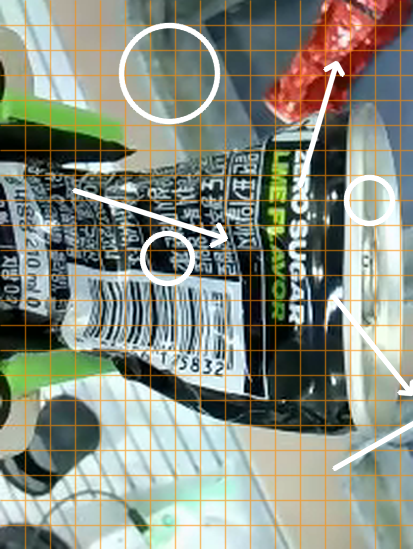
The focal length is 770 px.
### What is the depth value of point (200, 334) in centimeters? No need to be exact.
12

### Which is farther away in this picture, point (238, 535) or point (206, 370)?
point (238, 535)

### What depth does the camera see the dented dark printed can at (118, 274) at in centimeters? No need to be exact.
12

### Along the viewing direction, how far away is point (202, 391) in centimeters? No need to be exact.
12

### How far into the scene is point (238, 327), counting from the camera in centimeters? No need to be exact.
11

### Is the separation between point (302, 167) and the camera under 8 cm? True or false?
false

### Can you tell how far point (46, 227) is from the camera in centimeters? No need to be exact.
13

